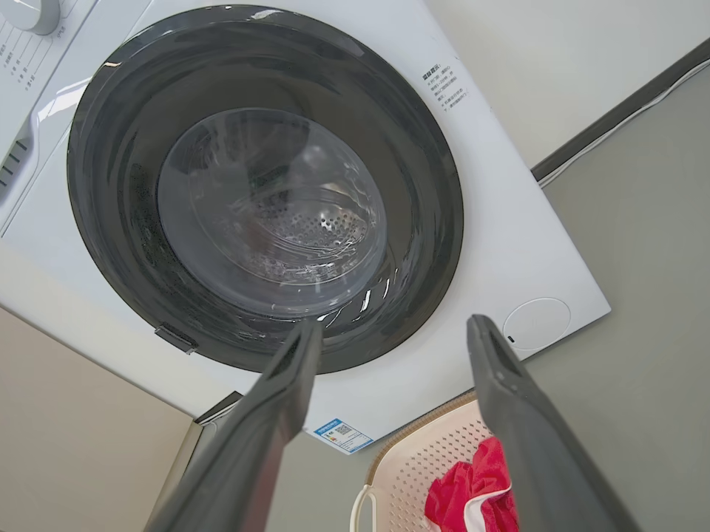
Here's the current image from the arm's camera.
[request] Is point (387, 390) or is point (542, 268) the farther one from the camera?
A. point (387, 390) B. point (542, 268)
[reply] A. point (387, 390)
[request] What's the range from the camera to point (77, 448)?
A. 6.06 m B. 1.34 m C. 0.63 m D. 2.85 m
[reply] B. 1.34 m
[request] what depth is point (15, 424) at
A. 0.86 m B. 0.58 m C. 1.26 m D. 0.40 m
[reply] C. 1.26 m
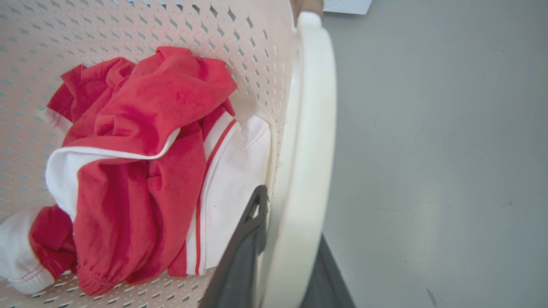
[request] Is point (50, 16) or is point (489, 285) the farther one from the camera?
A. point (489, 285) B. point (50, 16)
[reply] A. point (489, 285)
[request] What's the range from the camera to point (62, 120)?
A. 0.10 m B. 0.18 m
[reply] B. 0.18 m
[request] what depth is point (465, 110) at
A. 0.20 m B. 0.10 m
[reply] A. 0.20 m
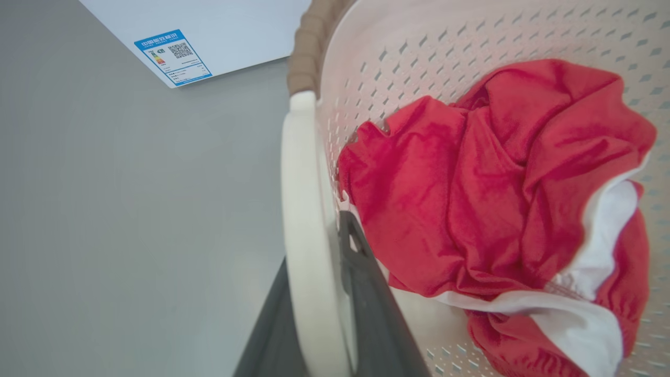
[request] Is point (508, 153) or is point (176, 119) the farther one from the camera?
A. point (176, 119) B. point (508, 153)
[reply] A. point (176, 119)
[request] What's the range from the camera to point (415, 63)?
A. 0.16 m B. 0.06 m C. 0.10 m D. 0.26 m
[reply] A. 0.16 m
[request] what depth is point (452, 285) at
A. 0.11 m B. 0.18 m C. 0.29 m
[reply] B. 0.18 m
